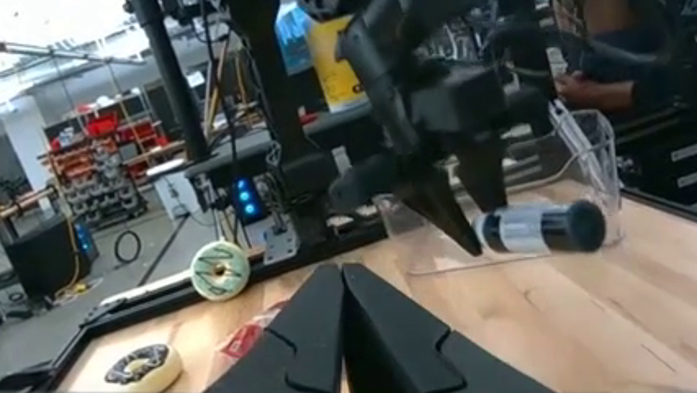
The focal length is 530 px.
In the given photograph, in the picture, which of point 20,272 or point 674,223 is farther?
point 20,272

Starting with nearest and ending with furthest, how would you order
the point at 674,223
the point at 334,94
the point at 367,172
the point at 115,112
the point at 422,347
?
the point at 422,347, the point at 367,172, the point at 674,223, the point at 334,94, the point at 115,112

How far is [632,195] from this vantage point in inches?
25.42

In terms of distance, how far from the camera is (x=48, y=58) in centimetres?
488.5

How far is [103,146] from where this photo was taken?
515.2 centimetres

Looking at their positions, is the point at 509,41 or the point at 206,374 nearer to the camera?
the point at 206,374

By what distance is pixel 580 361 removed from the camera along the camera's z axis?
0.403 meters

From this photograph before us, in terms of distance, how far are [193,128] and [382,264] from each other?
653 millimetres

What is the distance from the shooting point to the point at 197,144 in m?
1.165

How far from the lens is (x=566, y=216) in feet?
1.154

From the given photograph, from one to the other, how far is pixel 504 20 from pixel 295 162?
345 millimetres

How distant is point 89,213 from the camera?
5.201 meters

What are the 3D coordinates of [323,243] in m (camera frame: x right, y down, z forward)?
(-0.039, 0.068, 0.777)

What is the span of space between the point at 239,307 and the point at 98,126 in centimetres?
508.8

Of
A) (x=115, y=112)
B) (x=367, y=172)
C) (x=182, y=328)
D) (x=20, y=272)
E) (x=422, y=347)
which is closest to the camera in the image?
(x=422, y=347)

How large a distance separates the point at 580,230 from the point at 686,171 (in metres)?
0.586

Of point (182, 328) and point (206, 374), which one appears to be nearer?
point (206, 374)

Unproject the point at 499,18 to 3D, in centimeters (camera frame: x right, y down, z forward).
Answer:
(20.3, -24.2, 74.1)

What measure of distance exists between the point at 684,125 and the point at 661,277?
1.411 ft

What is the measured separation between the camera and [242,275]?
2.427 ft

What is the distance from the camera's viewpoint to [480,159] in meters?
0.425

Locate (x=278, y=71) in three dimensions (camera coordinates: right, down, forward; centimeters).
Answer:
(-9.2, -16.2, 68.0)

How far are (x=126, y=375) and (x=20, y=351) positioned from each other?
12.319ft
